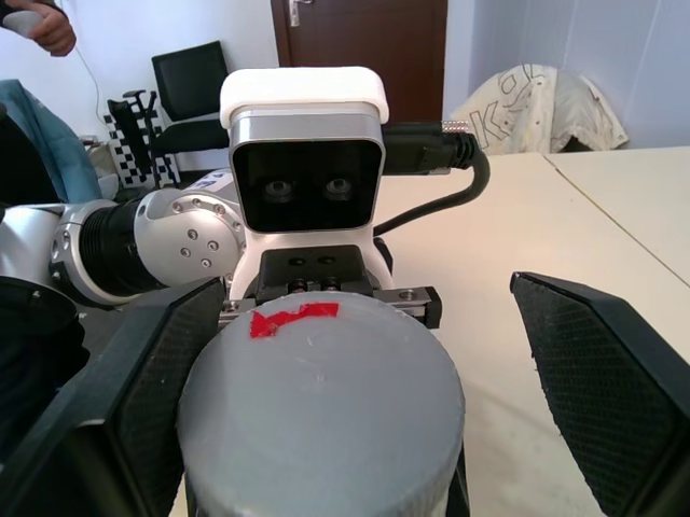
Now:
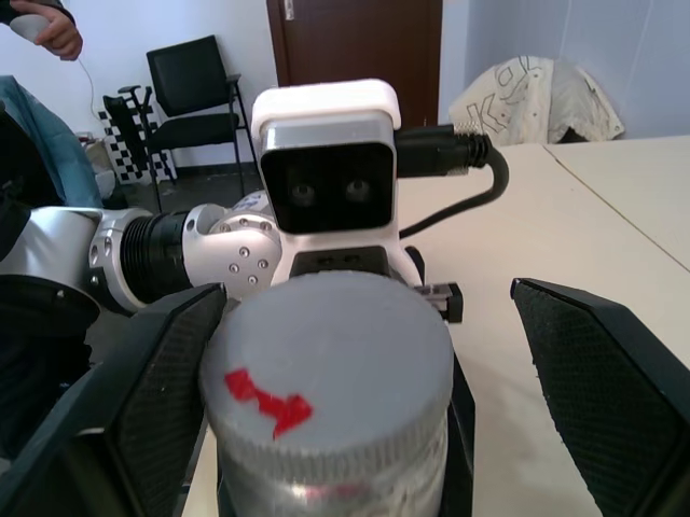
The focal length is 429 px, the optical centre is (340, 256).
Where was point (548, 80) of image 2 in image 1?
[551, 88]
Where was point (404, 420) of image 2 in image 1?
moved
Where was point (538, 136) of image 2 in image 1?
[541, 144]
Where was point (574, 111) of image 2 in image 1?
[577, 119]
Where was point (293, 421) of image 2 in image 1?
moved
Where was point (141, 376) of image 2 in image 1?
on the gripper
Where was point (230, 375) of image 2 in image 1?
moved
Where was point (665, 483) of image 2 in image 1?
on the gripper
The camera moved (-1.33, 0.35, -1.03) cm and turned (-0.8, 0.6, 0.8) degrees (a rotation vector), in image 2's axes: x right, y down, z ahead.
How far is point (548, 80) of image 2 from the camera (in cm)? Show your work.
Same point in image 1: (551, 88)
Lens distortion: small
Without the rotation = (551, 88) rotated by (0.8, -0.6, -0.8) degrees = (544, 79)
Parallax in x = 544 - 548 = -4 px, too small to triangulate
Estimated depth ≈ 122.6 cm
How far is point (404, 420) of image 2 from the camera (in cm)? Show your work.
Same point in image 1: it moved, so can't triangulate
Estimated depth ≈ 6.7 cm
